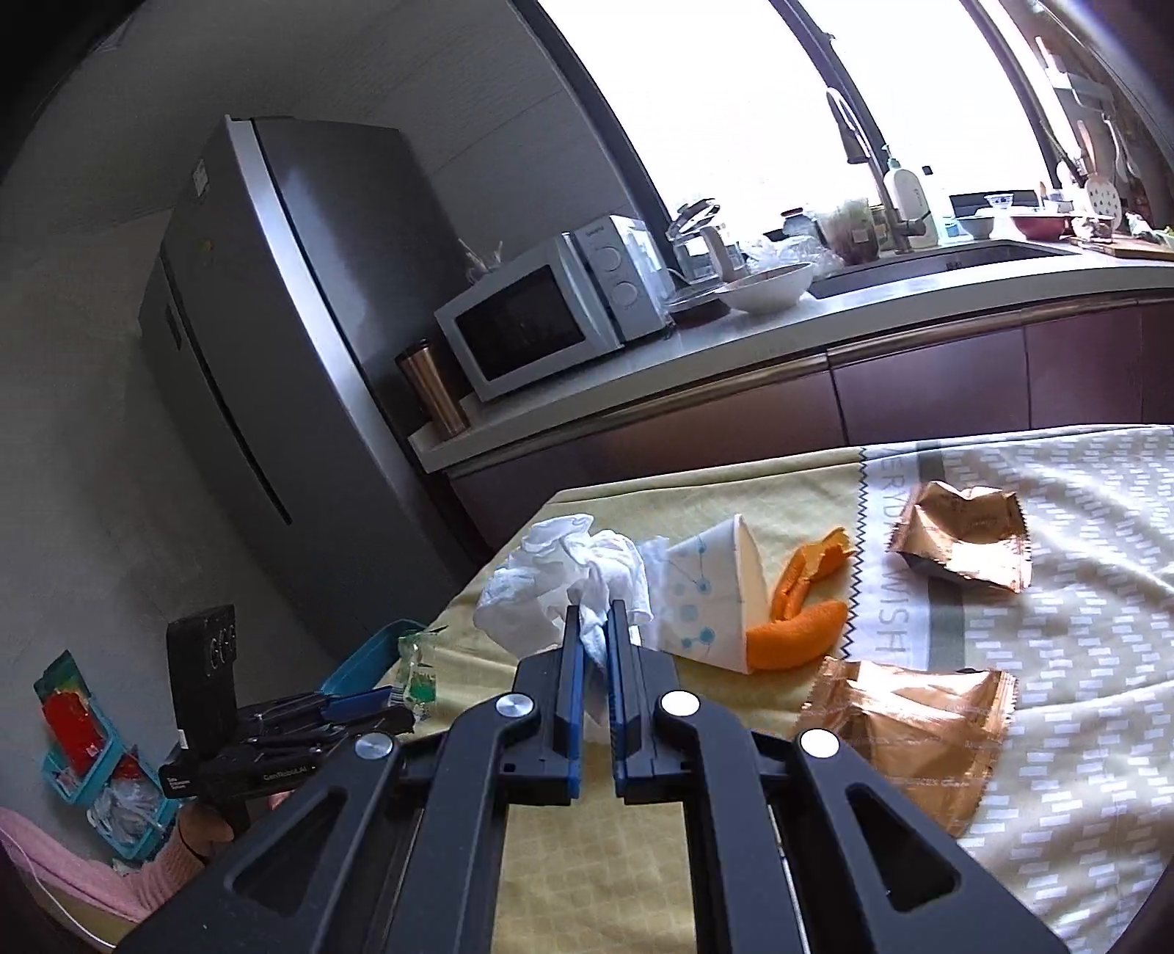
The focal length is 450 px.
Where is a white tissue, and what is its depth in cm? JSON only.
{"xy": [560, 564], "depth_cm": 13.6}
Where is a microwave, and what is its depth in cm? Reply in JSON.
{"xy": [593, 289], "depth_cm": 74.5}
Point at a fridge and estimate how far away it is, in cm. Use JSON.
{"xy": [312, 249], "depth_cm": 67.1}
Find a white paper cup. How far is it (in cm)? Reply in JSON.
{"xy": [715, 584], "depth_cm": 23.8}
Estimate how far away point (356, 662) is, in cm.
55.4
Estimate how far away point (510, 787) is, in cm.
6.7
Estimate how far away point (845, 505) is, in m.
0.313
